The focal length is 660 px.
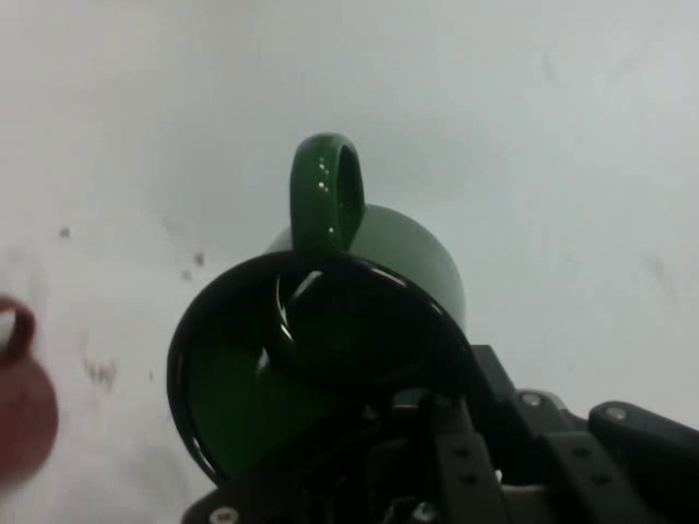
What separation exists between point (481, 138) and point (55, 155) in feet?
0.823

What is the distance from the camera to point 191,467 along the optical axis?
0.377 meters

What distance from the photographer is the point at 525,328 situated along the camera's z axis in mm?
357

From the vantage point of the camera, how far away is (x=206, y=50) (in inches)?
15.39

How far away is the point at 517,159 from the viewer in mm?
363

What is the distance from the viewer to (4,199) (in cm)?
40.1

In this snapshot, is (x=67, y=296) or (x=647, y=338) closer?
(x=647, y=338)

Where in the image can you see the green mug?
(328, 349)

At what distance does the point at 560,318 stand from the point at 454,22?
17.4 cm

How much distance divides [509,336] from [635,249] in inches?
3.15

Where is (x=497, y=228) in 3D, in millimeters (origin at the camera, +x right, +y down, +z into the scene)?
(81, -18, 362)

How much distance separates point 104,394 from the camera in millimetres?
386

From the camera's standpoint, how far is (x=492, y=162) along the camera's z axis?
365 millimetres

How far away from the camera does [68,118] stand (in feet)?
1.310

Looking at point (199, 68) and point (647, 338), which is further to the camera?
point (199, 68)

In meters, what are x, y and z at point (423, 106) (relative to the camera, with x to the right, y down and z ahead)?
(0.041, -0.087, 0.372)

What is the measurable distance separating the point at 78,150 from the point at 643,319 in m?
0.334
